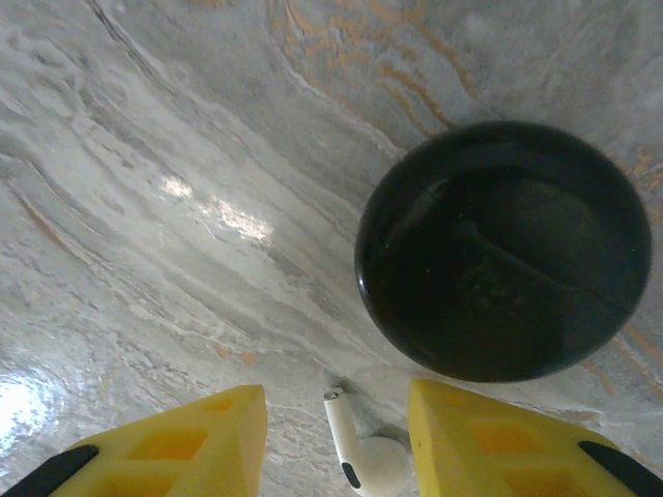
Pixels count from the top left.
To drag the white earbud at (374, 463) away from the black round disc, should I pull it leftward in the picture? yes
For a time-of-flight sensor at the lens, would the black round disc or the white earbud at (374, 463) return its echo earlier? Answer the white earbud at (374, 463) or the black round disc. the black round disc
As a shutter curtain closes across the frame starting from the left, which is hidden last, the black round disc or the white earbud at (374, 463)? the black round disc
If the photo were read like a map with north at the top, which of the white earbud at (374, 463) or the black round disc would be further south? the white earbud
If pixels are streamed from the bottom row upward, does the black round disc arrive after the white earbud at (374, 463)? yes
